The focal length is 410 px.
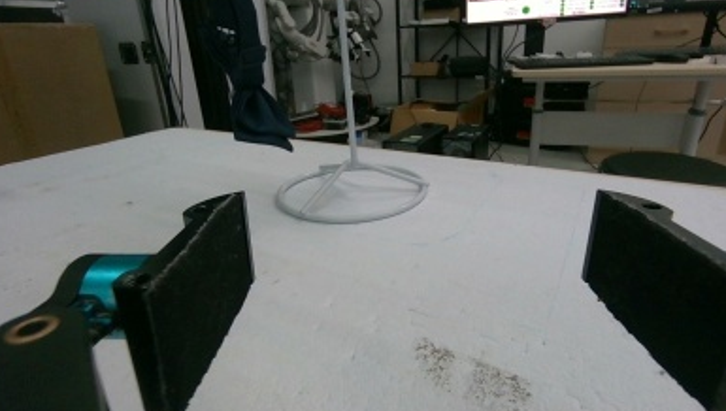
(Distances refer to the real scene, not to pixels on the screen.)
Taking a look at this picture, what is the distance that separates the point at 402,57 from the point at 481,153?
1.739 metres

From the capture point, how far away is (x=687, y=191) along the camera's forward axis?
1.100 feet

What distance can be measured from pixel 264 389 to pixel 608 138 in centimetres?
189.4

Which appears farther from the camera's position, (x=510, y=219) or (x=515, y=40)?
(x=515, y=40)

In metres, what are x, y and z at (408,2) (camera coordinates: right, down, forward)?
(0.352, -1.568, 3.119)

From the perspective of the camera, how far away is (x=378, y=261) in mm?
264

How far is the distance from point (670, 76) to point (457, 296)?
1.362 m

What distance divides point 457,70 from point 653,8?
148.5 centimetres

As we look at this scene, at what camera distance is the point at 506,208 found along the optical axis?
1.072 feet

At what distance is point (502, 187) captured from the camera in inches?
14.45

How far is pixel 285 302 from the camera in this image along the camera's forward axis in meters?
0.229

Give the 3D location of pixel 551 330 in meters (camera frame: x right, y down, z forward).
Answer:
(0.090, 0.060, 0.194)

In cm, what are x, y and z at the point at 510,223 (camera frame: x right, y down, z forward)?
(10.9, 1.3, 30.0)

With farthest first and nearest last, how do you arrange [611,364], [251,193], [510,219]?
[251,193] > [510,219] > [611,364]

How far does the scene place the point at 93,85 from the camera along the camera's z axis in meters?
1.551

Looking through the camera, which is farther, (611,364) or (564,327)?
(564,327)

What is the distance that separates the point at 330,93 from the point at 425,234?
9.765 feet

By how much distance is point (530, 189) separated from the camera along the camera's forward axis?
36.0 cm

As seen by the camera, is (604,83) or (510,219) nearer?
(510,219)

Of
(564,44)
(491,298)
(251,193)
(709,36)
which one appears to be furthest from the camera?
(564,44)

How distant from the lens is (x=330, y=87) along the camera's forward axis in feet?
10.210

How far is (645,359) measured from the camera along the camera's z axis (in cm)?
17.4

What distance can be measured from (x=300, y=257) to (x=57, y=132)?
1587mm
